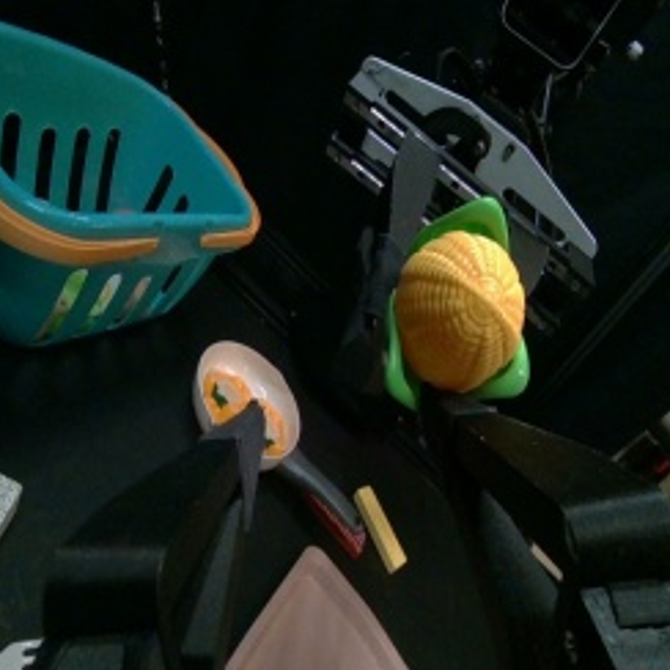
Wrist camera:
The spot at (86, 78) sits 0.391m from the camera.
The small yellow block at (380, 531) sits 0.476m from the camera.
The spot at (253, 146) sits 0.681m from the camera.
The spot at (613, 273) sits 0.649m from the camera.
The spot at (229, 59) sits 0.644m from the camera.
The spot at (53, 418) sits 0.320m from the camera.
